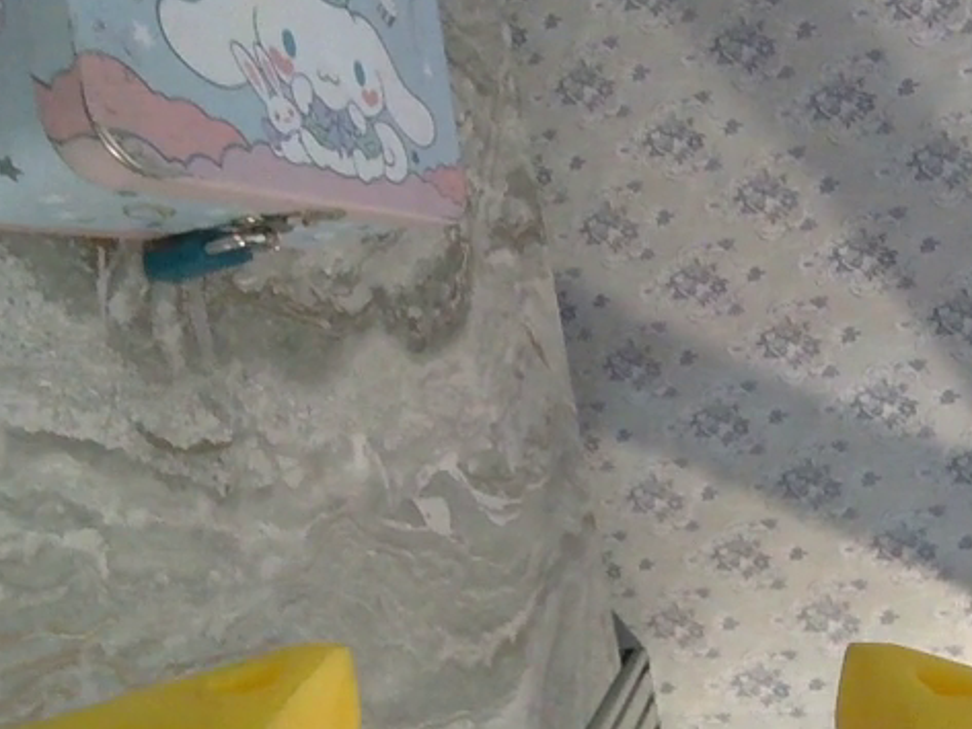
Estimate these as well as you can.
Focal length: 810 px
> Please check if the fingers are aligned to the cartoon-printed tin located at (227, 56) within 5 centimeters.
No
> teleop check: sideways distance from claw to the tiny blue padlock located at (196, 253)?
Just about 13.0 centimeters to the left.
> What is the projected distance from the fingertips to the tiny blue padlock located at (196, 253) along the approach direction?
18.4 centimeters ahead.
